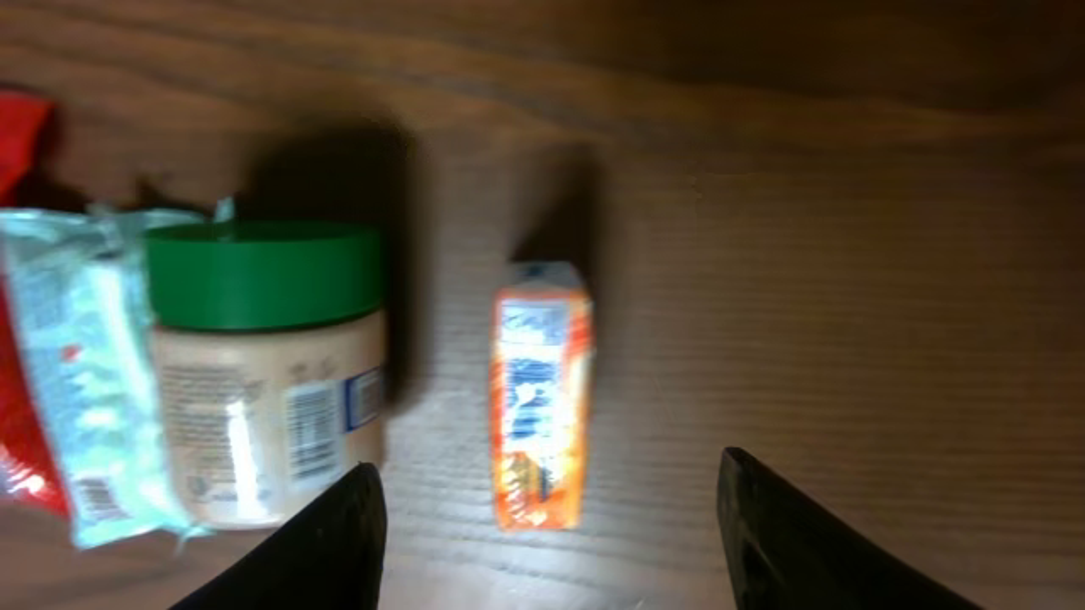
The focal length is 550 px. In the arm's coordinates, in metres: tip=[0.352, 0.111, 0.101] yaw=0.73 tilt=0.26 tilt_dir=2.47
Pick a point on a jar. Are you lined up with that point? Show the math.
Jar: at (265, 287)
Spot straight below the gripper: (547, 391)
Error right in the image ≈ -0.073 m
Error up in the image ≈ 0.029 m
Image right, in the arm's axes = (cos(yaw), sin(yaw)) = (cos(0.73), sin(0.73)) = (0.745, 0.667)
Image up, in the arm's axes = (-sin(yaw), cos(yaw)) = (-0.667, 0.745)
Move = error right × image right + error up × image up = -0.073 × (0.745, 0.667) + 0.029 × (-0.667, 0.745) = (-0.074, -0.027) m
Goal = tip + move = (0.352, 0.111) + (-0.074, -0.027) = (0.278, 0.084) m
Distance to move = √((-0.074)² + (-0.027)²) = 0.079 m
Lined up (within 0.02 m)? 0.079 ≥ 0.02, so no
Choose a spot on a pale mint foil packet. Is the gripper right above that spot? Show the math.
Pale mint foil packet: at (73, 253)
Spot straight below the gripper: (547, 391)
Error right in the image ≈ -0.163 m
Error up in the image ≈ 0.034 m
Image right, in the arm's axes = (cos(yaw), sin(yaw)) = (cos(0.73), sin(0.73)) = (0.745, 0.667)
Image up, in the arm's axes = (-sin(yaw), cos(yaw)) = (-0.667, 0.745)
Move = error right × image right + error up × image up = -0.163 × (0.745, 0.667) + 0.034 × (-0.667, 0.745) = (-0.144, -0.083) m
Goal = tip + move = (0.352, 0.111) + (-0.144, -0.083) = (0.208, 0.028) m
Distance to move = √((-0.144)² + (-0.083)²) = 0.166 m
Lined up (within 0.02 m)? 0.166 ≥ 0.02, so no
